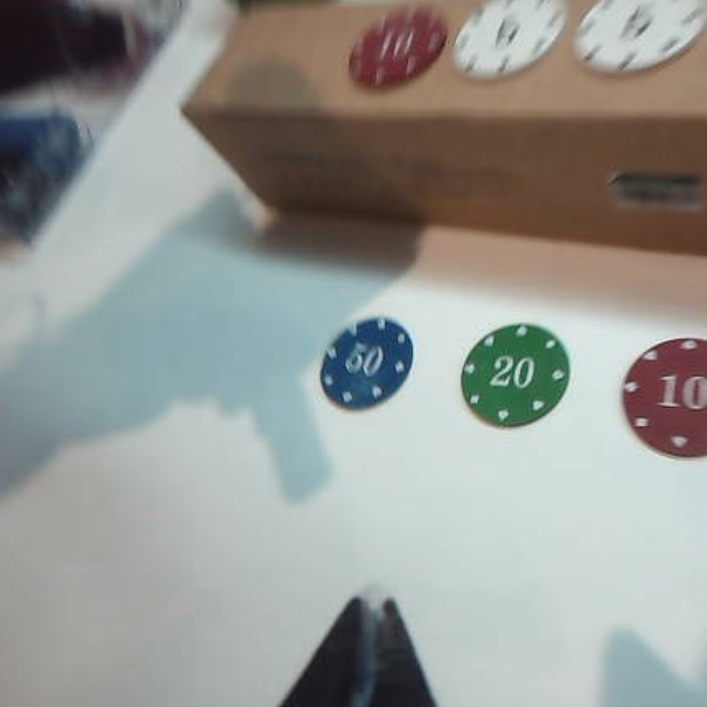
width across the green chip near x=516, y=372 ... 3.8 cm
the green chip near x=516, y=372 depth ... 25.6 cm
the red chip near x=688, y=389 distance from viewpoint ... 22.9 cm
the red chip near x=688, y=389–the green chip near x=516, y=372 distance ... 5.6 cm
